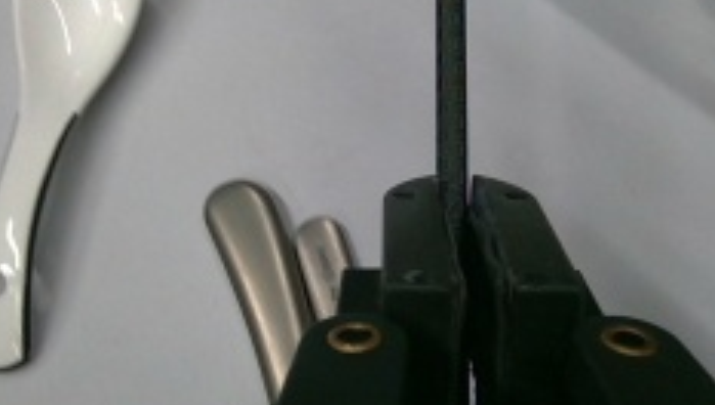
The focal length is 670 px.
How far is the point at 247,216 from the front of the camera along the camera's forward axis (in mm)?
170

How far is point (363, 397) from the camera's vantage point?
62 millimetres

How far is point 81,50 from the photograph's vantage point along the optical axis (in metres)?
0.191

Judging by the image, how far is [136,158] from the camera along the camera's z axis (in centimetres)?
18.9

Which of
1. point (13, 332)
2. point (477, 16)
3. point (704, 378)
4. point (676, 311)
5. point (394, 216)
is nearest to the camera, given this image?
point (704, 378)

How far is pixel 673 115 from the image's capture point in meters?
0.163

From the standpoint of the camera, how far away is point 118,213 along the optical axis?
18.3 centimetres

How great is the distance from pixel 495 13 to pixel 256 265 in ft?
0.315

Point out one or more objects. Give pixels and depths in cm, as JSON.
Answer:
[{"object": "white spoon", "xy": [41, 102], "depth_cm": 18.7}]

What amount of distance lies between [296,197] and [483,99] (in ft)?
0.183

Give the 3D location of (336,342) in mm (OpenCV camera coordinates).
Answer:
(-2, 15, 71)

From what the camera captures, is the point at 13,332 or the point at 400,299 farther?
the point at 13,332

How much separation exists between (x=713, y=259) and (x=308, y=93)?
0.111m

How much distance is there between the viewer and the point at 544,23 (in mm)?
181

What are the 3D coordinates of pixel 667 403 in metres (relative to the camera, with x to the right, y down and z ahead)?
(0.028, 0.018, 0.060)

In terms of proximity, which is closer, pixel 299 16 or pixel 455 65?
pixel 455 65

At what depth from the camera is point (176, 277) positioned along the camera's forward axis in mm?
171

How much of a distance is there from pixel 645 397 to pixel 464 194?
0.045m
